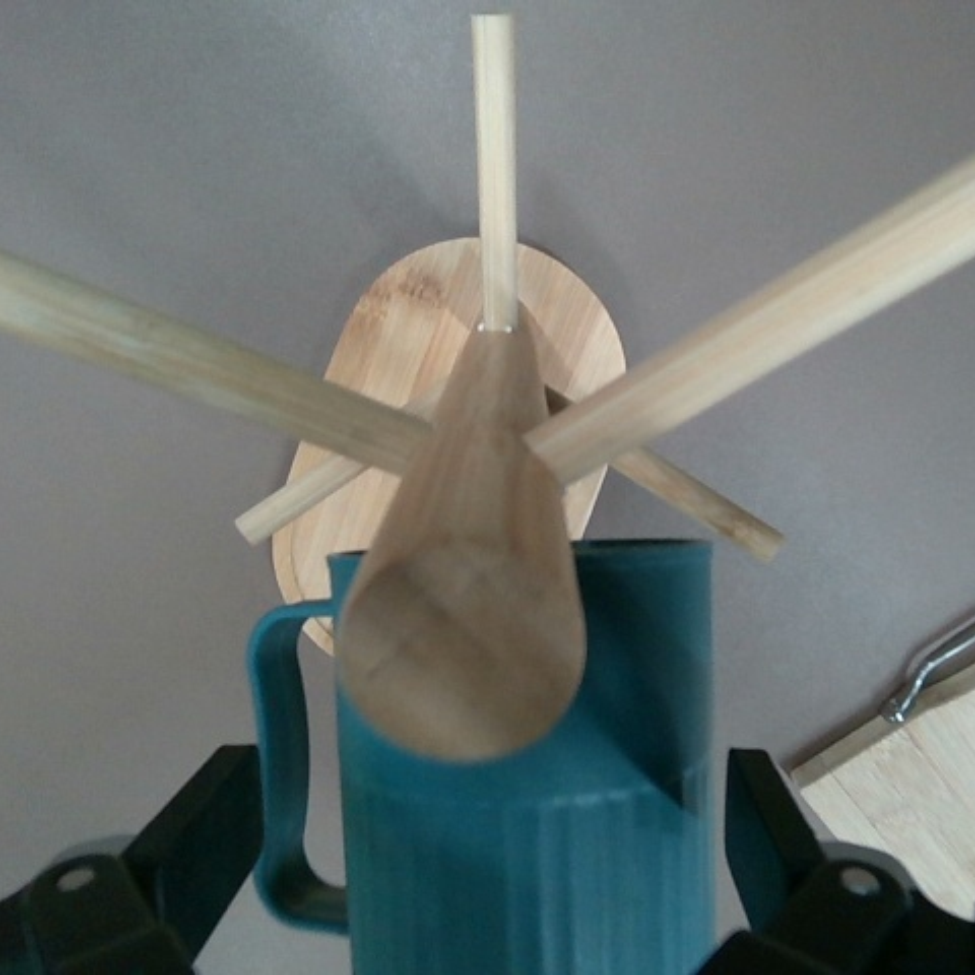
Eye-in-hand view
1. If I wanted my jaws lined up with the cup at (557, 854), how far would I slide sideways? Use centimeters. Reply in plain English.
I'd say 1.3 centimetres to the right.
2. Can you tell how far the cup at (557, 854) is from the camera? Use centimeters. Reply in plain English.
11.9 centimetres.
